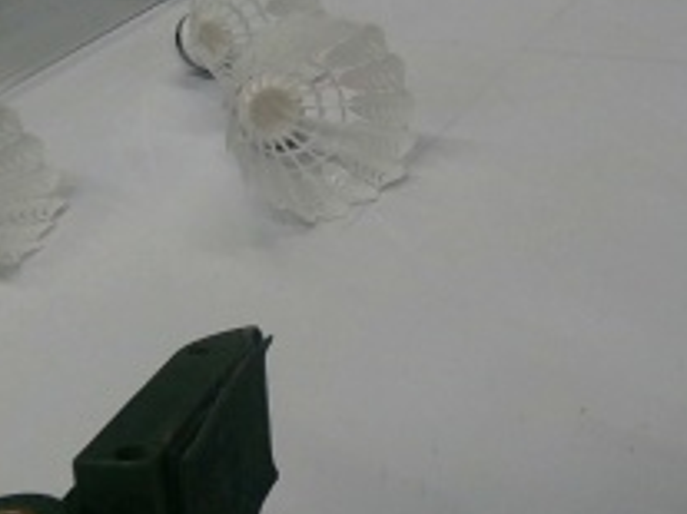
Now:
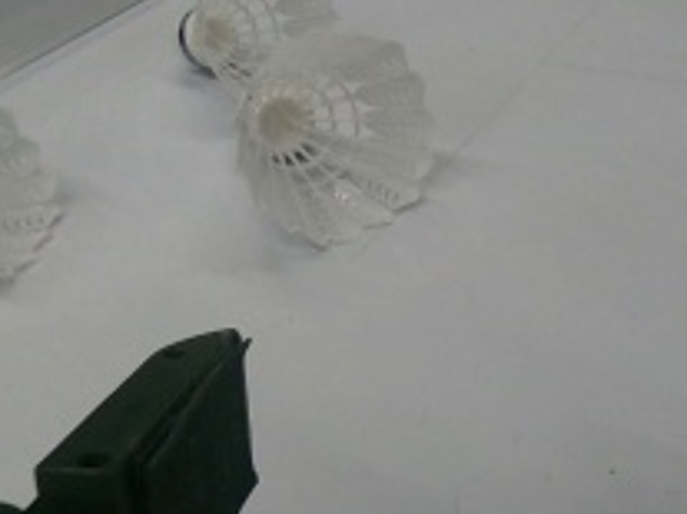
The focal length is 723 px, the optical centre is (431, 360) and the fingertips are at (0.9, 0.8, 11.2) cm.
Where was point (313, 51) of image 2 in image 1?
[298, 39]
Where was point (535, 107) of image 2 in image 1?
[517, 91]
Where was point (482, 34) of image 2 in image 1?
[467, 28]
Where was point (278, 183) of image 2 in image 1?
[269, 167]
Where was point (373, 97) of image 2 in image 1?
[356, 82]
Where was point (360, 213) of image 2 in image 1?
[347, 192]
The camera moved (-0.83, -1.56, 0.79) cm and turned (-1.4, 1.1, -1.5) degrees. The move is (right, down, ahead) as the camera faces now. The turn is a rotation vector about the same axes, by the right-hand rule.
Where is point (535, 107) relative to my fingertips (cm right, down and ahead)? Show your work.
Same point in image 1: (517, 91)
Lens distortion: small
Without the rotation = (517, 91) rotated by (1.4, -1.1, 1.5) degrees = (511, 74)
Parallax in y = 74 - 107 = -33 px
Pixels from centre = 74 - 360 = -286 px
Depth = (focal length × move down - pixels from centre × move ahead) / parallax = (723 × (-1.56) - (-286) × 0.79) / (-33) = (-1127.88 - (-225.94)) / (-33) = -901.94 / (-33) = 27.3 cm
Right of the camera = (x - centre x) × depth / focal length = (535 - 431) × 27.3 / 723 = 3.9 cm
Down from the camera = (y - centre y) × depth / focal length = (107 - 360) × 27.3 / 723 = -9.6 cm
From the fingertips = (right, down, depth) - fingertips = (3.9, -9.6, 27.3) - (0.9, 0.8, 11.2) = (3.0, -10.4, 16.1) cm
Would closing now pinch that exact spot? no
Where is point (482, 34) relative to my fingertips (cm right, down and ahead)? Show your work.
Same point in image 1: (467, 28)
Lens distortion: small
Without the rotation = (467, 28) rotated by (1.4, -1.1, 1.5) degrees = (462, 8)
Parallax in y = 8 - 34 = -26 px
Pixels from centre = 8 - 360 = -352 px
Depth = (focal length × move down - pixels from centre × move ahead) / parallax = (723 × (-1.56) - (-352) × 0.79) / (-26) = (-1127.88 - (-278.08)) / (-26) = -849.8 / (-26) = 32.7 cm
Right of the camera = (x - centre x) × depth / focal length = (482 - 431) × 32.7 / 723 = 2.3 cm
Down from the camera = (y - centre y) × depth / focal length = (34 - 360) × 32.7 / 723 = -14.7 cm
From the fingertips = (right, down, depth) - fingertips = (2.3, -14.7, 32.7) - (0.9, 0.8, 11.2) = (1.4, -15.5, 21.5) cm
Would closing now pinch that exact spot? no
